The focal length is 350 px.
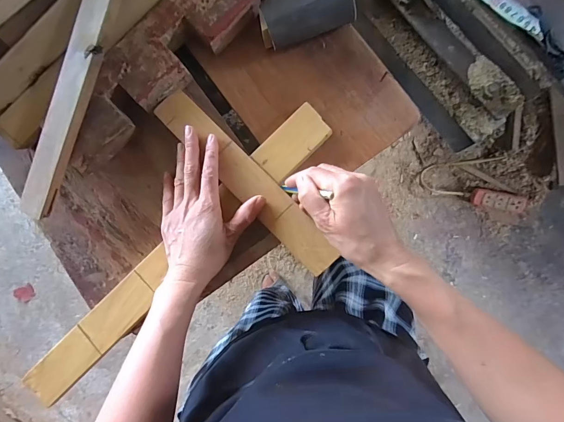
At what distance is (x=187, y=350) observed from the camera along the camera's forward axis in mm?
1216

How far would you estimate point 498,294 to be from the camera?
3.894ft

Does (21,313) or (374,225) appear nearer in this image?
(374,225)

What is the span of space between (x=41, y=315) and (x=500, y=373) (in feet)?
4.98

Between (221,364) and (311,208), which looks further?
(221,364)

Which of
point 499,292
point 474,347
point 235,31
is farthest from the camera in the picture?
point 499,292

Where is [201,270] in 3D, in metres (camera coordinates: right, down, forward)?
(-0.085, 0.062, 0.355)

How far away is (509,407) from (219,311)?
3.492ft

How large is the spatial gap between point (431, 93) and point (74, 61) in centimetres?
51.2

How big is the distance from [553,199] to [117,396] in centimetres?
139.5

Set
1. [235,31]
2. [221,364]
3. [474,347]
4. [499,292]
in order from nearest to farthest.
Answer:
[474,347], [221,364], [235,31], [499,292]

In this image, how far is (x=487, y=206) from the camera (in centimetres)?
120.3

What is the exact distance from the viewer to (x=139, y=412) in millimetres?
288

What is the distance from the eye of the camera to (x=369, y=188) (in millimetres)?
332

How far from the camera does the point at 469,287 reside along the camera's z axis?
1.22m

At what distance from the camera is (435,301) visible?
1.007 ft

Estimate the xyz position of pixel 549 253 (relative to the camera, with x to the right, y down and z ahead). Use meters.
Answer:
(0.866, 0.141, 1.208)

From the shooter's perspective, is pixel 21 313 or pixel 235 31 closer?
pixel 235 31

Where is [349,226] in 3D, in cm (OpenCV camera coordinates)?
(6.0, 1.5, 32.2)

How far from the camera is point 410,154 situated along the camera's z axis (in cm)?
123.0

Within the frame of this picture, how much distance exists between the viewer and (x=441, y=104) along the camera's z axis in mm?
574

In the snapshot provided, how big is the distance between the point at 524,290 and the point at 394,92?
1.09 m

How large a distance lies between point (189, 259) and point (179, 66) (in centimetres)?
23.4
